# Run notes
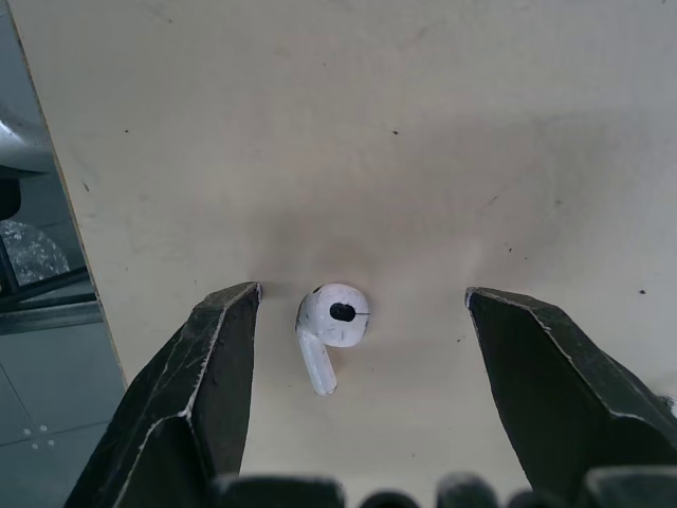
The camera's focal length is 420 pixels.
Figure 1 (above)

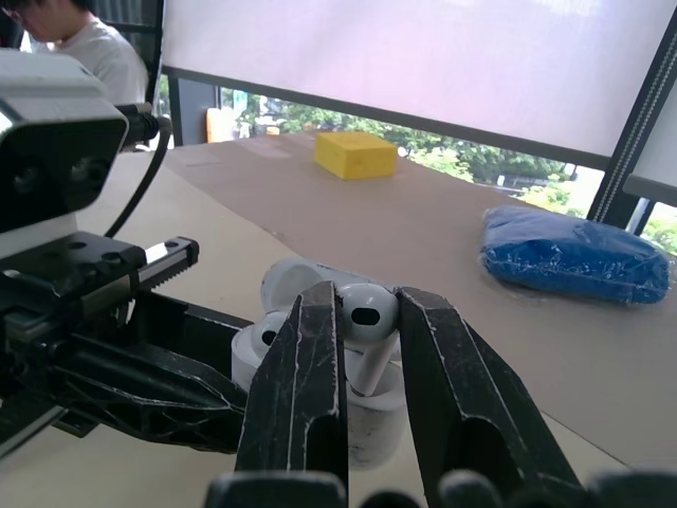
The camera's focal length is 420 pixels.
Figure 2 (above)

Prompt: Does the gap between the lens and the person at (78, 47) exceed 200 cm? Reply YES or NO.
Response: NO.

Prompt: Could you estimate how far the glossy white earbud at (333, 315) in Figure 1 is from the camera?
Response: Somewhere near 11 cm.

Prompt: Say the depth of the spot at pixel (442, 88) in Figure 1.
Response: 9 cm or so.

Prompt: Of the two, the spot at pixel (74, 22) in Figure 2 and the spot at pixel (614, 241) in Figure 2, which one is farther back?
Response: That's the spot at pixel (74, 22) in Figure 2.

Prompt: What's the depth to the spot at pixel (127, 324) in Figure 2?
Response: About 14 cm.

